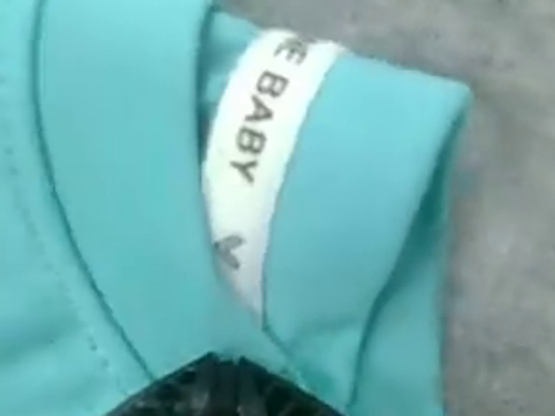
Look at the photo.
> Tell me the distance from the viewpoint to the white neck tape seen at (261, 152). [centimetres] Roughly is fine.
Around 12 centimetres.
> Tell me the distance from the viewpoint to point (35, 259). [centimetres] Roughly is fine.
Around 12 centimetres.
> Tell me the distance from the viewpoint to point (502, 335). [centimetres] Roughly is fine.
Around 12 centimetres.
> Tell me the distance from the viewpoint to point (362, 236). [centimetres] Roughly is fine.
Around 12 centimetres.
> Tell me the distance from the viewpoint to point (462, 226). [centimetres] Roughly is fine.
Around 12 centimetres.
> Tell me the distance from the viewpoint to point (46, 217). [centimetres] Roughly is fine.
Around 12 centimetres.
